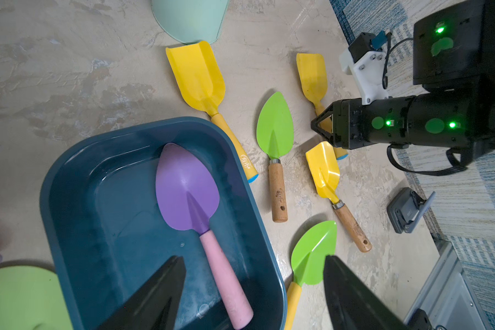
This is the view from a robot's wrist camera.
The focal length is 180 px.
the pink handle at 225,279 distance along gripper axis: 7 cm
side shift to align with the pink handle at 225,279: left: 3 cm
required vertical end effector shift to the pink handle at 225,279, wrist frame: down: 12 cm
